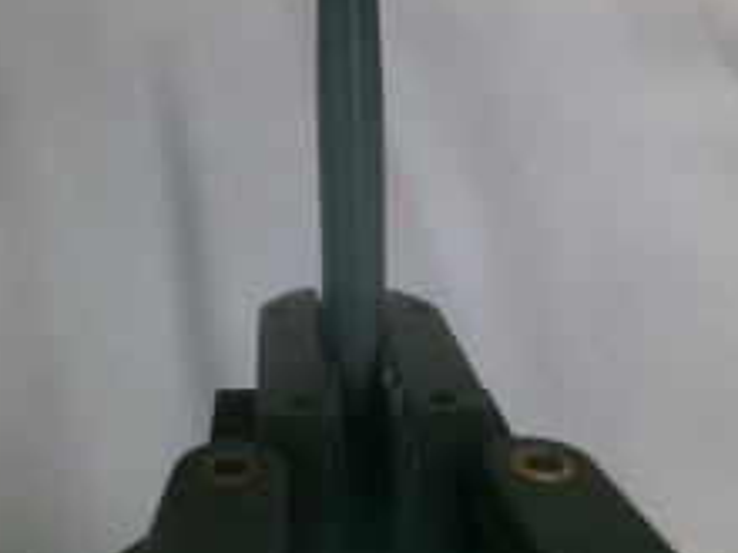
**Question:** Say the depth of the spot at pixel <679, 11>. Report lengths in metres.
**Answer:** Looks like 0.240 metres.

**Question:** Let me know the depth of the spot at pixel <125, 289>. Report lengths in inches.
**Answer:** Roughly 6.7 inches.

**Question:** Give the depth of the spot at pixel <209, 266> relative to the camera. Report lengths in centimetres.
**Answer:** That's 17.7 centimetres.

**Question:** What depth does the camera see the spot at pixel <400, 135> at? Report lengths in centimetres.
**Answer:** I'd say 20.4 centimetres.

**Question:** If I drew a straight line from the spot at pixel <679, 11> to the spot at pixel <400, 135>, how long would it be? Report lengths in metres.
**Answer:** About 0.103 metres apart.

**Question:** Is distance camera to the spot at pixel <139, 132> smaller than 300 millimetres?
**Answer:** Yes.

